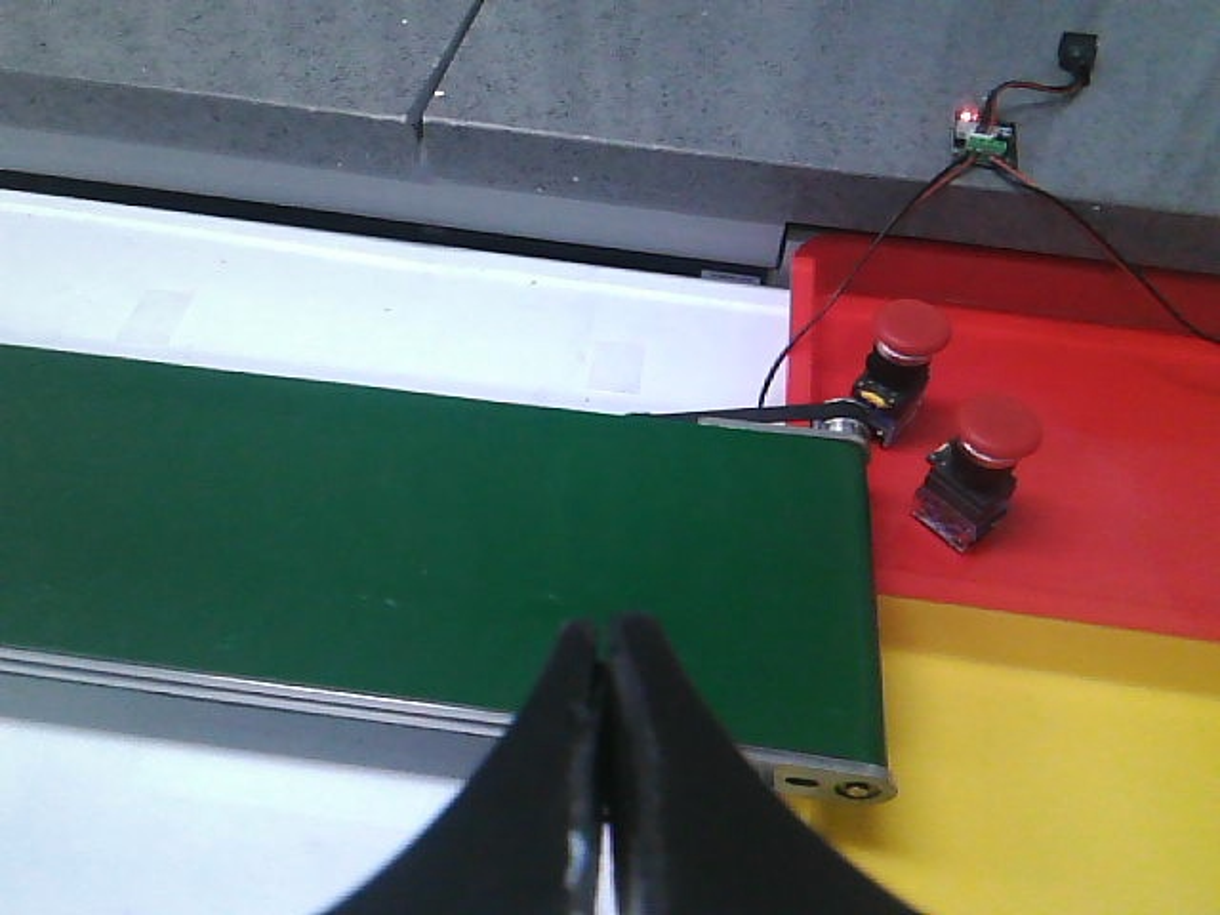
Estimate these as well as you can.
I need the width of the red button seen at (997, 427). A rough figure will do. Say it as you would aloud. Thirty-five millimetres
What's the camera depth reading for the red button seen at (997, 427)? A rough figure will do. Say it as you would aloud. Four hundred twenty-three millimetres
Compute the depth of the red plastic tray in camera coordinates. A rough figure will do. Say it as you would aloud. Four hundred seventy-seven millimetres
